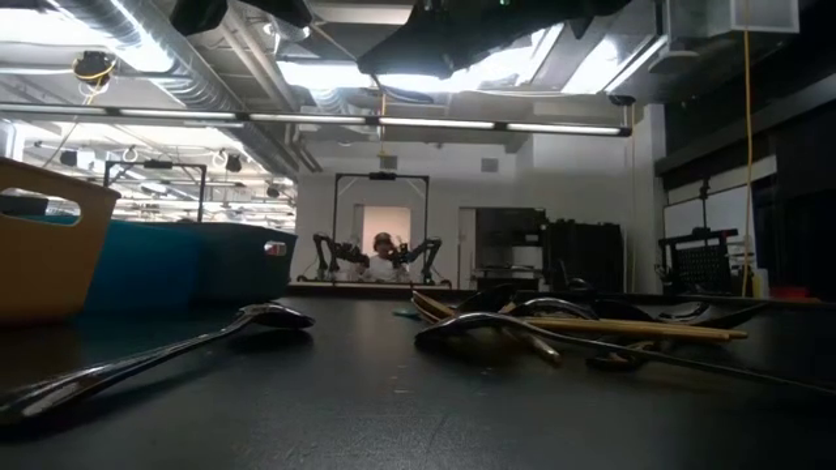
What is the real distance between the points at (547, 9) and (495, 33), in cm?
5.0
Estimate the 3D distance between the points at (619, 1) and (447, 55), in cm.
17.1
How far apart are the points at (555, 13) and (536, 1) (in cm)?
2.4
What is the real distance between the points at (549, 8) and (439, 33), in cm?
10.3
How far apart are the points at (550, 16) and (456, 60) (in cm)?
10.5
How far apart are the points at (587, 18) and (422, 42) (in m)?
0.15
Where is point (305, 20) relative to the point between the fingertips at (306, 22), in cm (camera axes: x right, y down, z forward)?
0.1, 0.1, -0.7
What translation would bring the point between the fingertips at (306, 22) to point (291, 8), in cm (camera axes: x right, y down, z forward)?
-0.9, -0.6, -1.4
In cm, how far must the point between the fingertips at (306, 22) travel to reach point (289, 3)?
2.2
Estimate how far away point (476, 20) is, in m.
0.31
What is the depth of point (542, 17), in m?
0.38
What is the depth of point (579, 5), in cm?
38.0
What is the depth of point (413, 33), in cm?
38.2
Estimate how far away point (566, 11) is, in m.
0.39
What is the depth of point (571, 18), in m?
0.40
